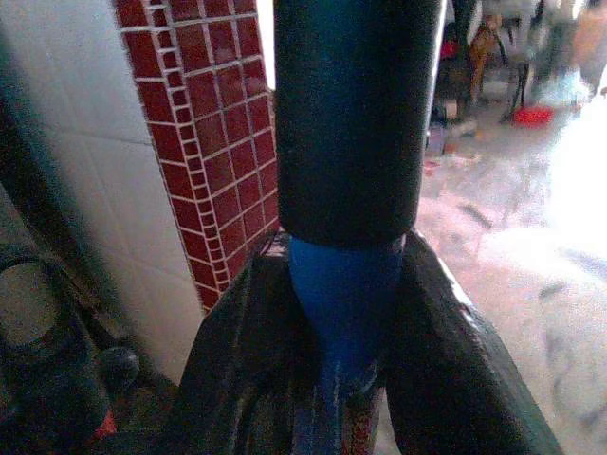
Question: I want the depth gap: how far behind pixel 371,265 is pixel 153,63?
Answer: About 35.0 centimetres.

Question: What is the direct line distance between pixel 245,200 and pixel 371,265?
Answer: About 50.6 centimetres.

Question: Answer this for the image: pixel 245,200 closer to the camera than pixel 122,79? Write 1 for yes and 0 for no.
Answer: 0

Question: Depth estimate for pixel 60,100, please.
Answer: About 59.3 centimetres.

